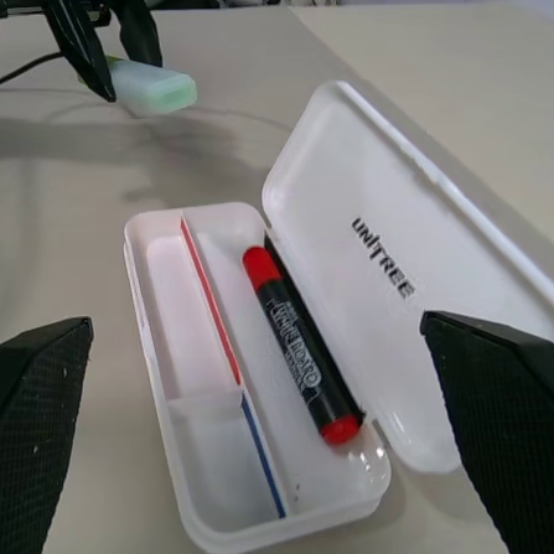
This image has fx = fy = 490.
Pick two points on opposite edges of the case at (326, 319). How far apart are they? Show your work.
Real span: about 15.5 cm
Edge pixels: (162, 435), (480, 212)
Span in pixels = sqrt((480 - 162)^2 + (435 - 212)^2) = 388 px
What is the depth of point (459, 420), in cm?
8.8
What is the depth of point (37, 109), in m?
0.422
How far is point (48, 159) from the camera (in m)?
0.377
